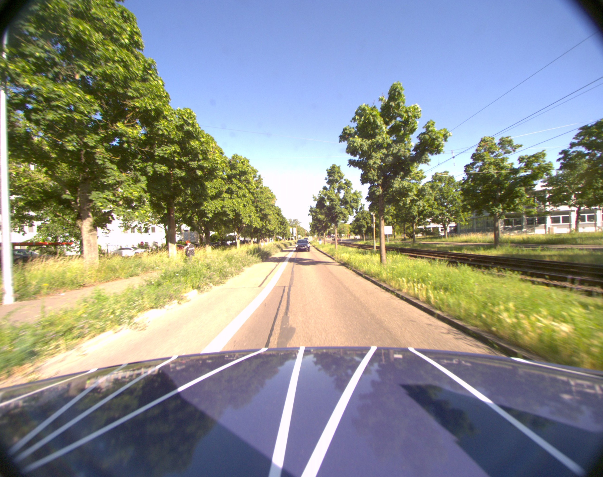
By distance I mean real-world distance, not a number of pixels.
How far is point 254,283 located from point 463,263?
12.2 m

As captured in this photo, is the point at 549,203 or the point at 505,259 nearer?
the point at 505,259

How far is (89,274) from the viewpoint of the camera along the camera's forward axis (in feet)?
26.1

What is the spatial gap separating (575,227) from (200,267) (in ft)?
181

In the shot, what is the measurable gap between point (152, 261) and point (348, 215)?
16291 millimetres

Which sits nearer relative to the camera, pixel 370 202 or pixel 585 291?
pixel 585 291

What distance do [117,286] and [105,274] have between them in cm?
131

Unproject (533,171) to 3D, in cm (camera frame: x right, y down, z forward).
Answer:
(1513, -453, 1391)

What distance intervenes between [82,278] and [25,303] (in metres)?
1.59

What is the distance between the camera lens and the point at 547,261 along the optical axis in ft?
37.0

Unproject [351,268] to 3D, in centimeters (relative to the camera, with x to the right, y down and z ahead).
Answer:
(245, 136, 1057)

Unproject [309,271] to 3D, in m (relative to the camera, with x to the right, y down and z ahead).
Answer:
(0.33, 1.55, 10.83)

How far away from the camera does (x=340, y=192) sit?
22.7 metres

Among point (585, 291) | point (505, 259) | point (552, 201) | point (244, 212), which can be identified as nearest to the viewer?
point (585, 291)

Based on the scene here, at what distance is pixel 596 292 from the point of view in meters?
6.28

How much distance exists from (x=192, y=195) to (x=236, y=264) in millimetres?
4641

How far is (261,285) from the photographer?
7817 mm

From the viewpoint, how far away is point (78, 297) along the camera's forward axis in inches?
253

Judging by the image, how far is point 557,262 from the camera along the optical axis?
10822 mm

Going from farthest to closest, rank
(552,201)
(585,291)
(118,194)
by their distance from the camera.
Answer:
(552,201) → (118,194) → (585,291)

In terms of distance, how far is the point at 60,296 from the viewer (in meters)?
6.62

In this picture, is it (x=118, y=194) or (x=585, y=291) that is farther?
(x=118, y=194)

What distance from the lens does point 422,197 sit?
8779 mm
